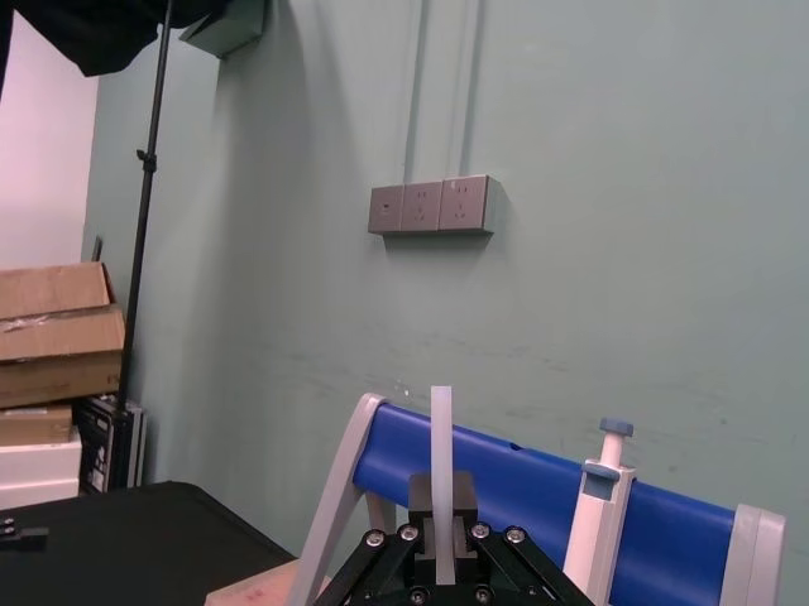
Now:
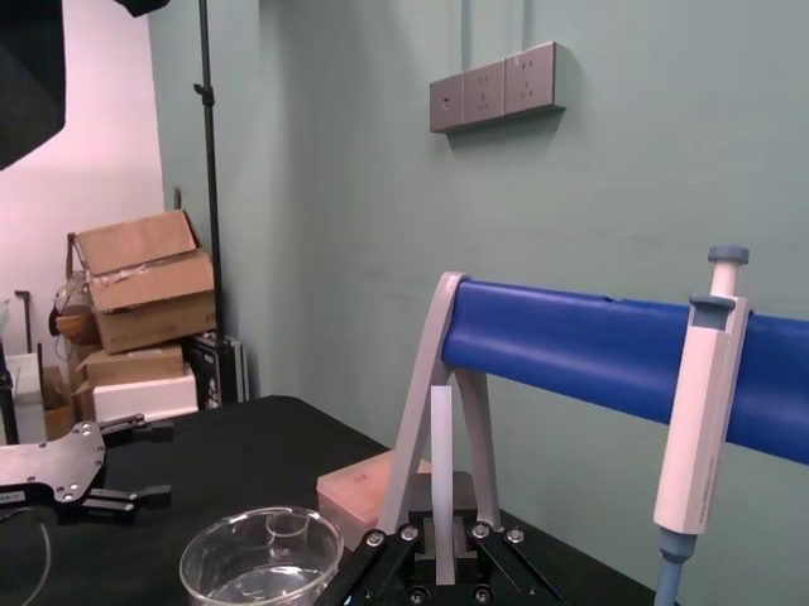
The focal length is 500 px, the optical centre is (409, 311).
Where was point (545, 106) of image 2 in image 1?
[475, 229]
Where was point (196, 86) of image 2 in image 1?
[139, 152]
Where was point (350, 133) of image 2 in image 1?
[290, 218]
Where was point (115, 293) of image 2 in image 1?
[5, 343]
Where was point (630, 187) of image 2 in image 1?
[544, 313]
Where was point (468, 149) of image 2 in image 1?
[402, 254]
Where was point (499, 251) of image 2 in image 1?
[422, 355]
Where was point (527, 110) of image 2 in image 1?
[459, 230]
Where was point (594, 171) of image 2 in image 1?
[514, 293]
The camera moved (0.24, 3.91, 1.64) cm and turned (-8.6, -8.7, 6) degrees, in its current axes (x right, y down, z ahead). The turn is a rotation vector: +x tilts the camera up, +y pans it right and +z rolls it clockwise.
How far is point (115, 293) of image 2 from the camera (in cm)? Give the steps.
In image 1: (5, 343)
Lens distortion: small
Corrected for the turn = (5, 343) rotated by (8.6, 8.7, -6) degrees = (120, 302)
Parallax in y = 302 - 293 = 9 px, too small to triangulate
Depth by eye: about 167.7 cm
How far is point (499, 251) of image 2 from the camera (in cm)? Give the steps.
In image 1: (422, 355)
Lens distortion: small
Corrected for the turn = (422, 355) rotated by (8.6, 8.7, -6) degrees = (499, 274)
Parallax in y = 274 - 251 = 23 px
Pixels from centre = 274 - 311 = -37 px
Depth = (focal length * move down - pixels from centre * move ahead) / parallax = (500 * 3.91 - (-37) * 1.64) / 23 = (1955 - (-60.68)) / 23 = 2015.68 / 23 = 87.6 cm
